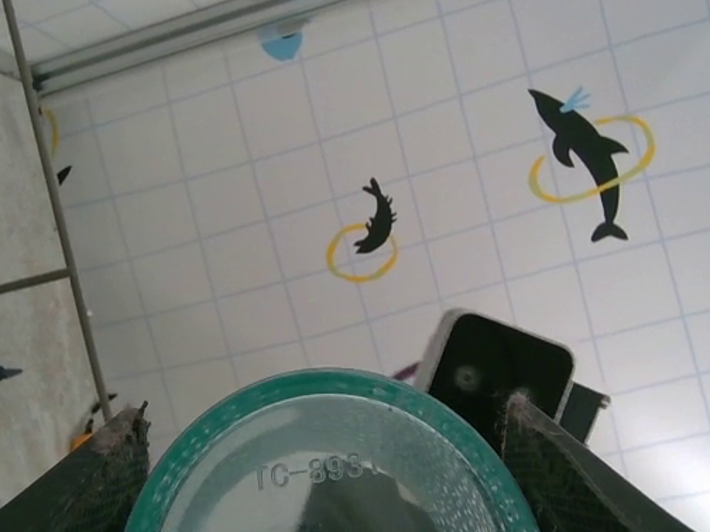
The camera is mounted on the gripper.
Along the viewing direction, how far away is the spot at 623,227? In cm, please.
61.4 cm.
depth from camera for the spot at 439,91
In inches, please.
24.0 in.
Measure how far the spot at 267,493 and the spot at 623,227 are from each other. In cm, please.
60.9 cm.
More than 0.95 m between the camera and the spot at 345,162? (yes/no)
No.
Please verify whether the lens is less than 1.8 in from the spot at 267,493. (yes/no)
No.
